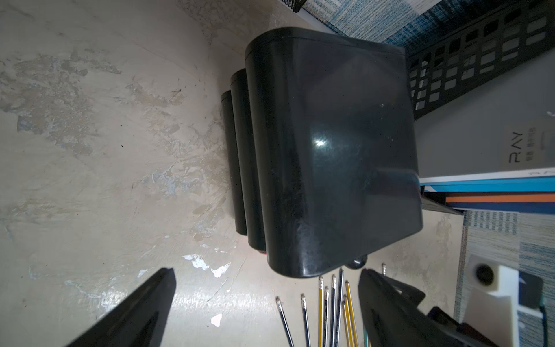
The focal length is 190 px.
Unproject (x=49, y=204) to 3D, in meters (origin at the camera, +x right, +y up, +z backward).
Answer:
(-0.256, -0.038, -0.226)

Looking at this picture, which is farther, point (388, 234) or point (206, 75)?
point (206, 75)

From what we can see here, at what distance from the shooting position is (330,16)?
1.333 feet

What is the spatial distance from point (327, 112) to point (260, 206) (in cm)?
11.0

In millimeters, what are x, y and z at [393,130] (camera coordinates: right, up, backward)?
(131, 38, -206)

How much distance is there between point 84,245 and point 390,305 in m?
0.320

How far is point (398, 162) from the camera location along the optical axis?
0.207 meters

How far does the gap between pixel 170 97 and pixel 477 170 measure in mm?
422

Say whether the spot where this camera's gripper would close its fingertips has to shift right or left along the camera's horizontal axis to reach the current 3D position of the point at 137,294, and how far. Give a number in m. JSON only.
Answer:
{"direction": "left", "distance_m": 0.052}

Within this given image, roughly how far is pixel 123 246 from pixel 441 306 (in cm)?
79.7

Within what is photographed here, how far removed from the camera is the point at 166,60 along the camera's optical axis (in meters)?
0.280

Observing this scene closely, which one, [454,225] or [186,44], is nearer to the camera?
[186,44]

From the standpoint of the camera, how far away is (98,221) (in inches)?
9.60

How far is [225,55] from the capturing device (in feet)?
1.038

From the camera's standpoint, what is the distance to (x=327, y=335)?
15.13 inches

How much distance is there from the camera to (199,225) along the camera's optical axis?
292mm

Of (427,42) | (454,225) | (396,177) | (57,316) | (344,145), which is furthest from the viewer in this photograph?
(454,225)

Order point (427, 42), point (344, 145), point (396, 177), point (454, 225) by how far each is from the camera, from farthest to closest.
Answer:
1. point (454, 225)
2. point (427, 42)
3. point (396, 177)
4. point (344, 145)

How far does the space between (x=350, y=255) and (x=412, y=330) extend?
0.376ft

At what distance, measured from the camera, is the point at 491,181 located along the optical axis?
0.840 feet

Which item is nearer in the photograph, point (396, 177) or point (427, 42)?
point (396, 177)

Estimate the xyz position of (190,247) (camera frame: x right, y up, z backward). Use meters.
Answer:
(-0.116, -0.107, -0.286)

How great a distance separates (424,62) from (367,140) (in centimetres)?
30.5

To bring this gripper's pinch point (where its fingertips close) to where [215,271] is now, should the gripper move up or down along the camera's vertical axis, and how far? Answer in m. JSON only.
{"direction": "down", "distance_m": 0.096}

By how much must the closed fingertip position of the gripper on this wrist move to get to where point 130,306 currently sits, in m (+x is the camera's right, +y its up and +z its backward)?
(-0.050, 0.004, 0.025)

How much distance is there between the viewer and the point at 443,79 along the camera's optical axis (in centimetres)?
32.3

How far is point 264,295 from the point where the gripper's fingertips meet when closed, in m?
0.281
